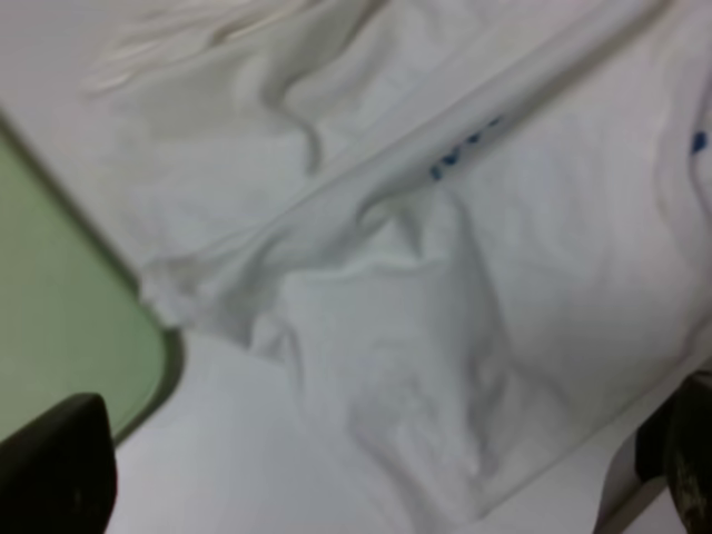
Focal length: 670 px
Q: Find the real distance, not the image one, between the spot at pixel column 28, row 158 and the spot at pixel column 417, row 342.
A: 24.8 cm
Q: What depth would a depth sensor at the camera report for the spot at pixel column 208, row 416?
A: 36.5 cm
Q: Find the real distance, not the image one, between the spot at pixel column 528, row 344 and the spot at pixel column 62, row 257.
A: 26.1 cm
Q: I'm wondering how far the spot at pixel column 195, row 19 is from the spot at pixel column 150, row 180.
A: 9.5 cm
